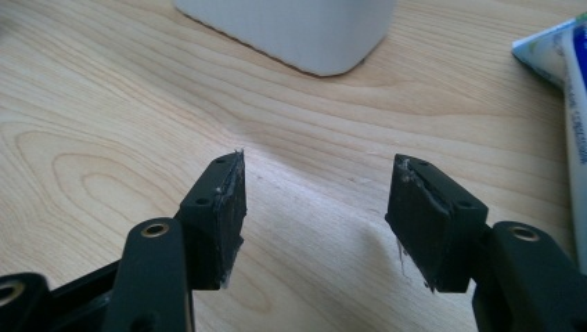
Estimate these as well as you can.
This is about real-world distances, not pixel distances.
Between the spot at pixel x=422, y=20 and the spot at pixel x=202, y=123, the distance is 15 centimeters.
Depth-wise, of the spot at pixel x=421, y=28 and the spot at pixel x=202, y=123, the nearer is the spot at pixel x=202, y=123.
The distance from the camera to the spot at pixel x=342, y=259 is 11 centimeters.
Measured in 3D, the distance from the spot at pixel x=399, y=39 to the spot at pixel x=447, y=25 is 3 centimeters.
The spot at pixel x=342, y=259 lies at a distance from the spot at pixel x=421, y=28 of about 15 centimeters.
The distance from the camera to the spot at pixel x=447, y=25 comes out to 19 centimeters.
